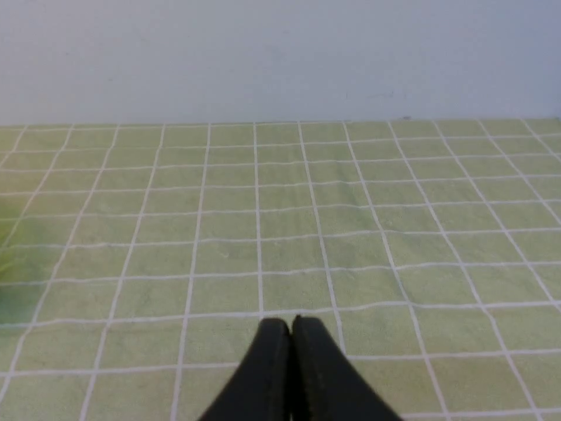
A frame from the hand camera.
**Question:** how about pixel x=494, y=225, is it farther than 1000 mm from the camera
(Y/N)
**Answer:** N

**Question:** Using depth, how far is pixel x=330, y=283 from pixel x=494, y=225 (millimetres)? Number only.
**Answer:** 144

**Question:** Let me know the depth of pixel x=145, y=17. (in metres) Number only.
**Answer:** 0.49

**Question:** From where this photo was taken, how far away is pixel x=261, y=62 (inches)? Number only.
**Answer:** 20

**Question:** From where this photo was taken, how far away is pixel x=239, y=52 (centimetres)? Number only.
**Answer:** 51

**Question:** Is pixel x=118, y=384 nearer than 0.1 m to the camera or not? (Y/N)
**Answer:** N

